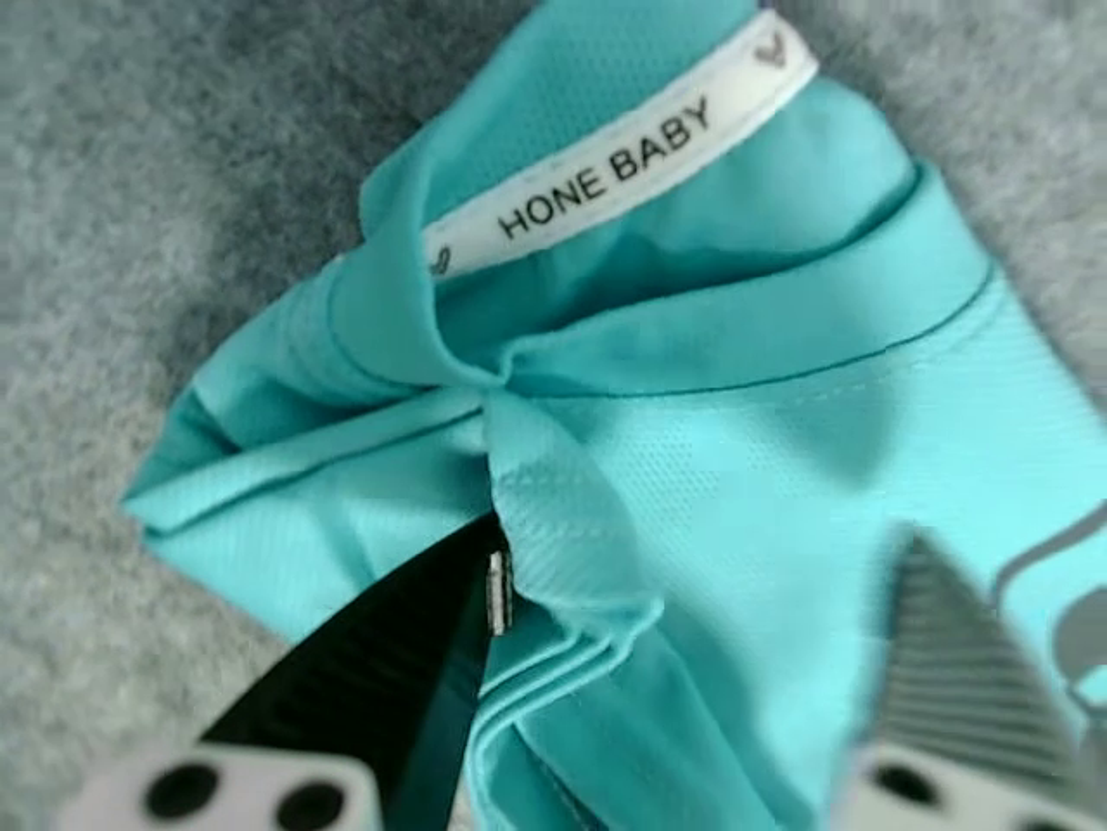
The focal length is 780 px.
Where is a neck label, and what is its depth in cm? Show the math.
Pixel: (606, 146)
Edge pixels: (598, 129), (644, 201)
Size in the image = sqrt((644 - 598)^2 + (201 - 129)^2) = 85 px
Actual size: about 1.2 cm
Distance = focal length * actual size / size in the image = 780 * 1.2 / 85 = 11.0 cm
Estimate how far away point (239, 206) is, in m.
0.116
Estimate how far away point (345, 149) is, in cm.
11.4
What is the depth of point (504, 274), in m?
0.117
